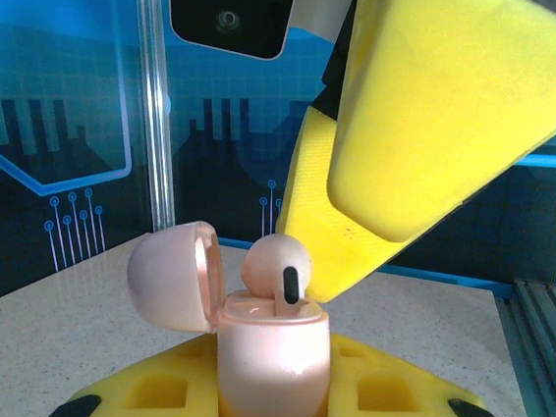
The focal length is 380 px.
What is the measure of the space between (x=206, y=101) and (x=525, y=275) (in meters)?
0.680

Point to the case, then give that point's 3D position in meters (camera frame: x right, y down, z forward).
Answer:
(273, 360), at (-0.001, 0.026, 0.065)

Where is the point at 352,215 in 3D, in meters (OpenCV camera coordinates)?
(0.012, 0.001, 0.060)

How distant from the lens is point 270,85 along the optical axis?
2.449 ft

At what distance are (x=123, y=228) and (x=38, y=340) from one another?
1.195 feet

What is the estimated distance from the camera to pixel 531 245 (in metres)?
0.637

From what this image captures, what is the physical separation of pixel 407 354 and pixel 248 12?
0.442 meters

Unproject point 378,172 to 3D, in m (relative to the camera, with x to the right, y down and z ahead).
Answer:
(0.015, -0.005, 0.057)

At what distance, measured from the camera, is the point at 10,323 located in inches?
19.84

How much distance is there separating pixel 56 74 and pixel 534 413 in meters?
0.811

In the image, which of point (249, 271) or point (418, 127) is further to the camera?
point (249, 271)

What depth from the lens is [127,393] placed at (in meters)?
0.065

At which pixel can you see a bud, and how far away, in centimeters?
(278, 266), 7.6 centimeters

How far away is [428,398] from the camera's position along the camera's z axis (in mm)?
66

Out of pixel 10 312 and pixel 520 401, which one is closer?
pixel 520 401

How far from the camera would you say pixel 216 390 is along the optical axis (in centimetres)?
6.9

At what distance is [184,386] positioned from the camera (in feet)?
0.234

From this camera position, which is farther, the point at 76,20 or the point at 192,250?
the point at 76,20

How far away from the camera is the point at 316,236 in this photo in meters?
0.101
